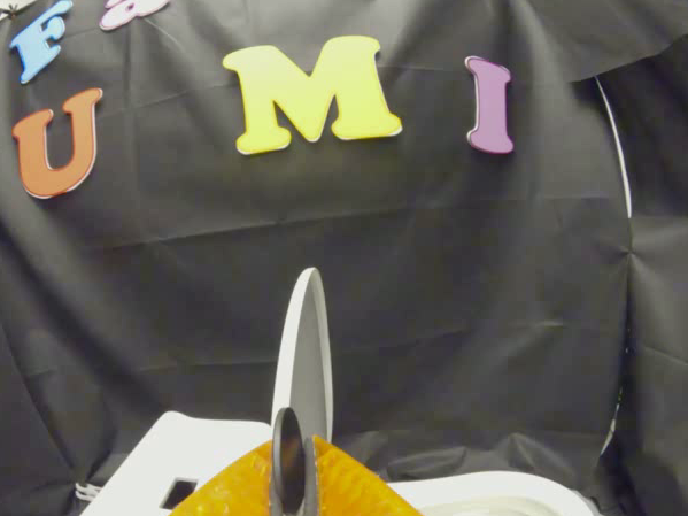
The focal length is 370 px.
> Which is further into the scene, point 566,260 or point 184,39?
point 566,260
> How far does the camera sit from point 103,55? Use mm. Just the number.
738
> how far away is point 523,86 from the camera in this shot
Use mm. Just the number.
854
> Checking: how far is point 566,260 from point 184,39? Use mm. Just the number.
1286
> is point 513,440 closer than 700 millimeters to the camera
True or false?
false
